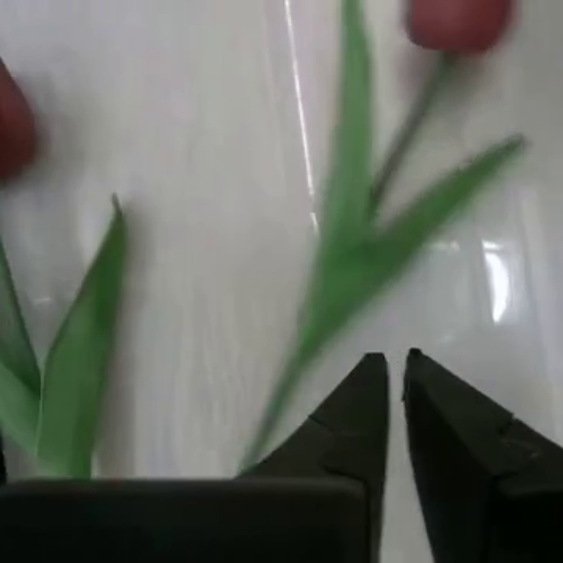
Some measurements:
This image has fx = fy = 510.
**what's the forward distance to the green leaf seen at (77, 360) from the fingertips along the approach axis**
4.7 centimeters ahead.

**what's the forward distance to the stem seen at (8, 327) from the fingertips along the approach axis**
5.2 centimeters ahead.

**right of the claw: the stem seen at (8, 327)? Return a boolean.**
false

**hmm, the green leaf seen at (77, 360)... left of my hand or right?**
That's left.

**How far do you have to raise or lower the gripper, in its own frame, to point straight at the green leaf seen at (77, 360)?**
It's 2.2 centimeters down in the gripper's frame.

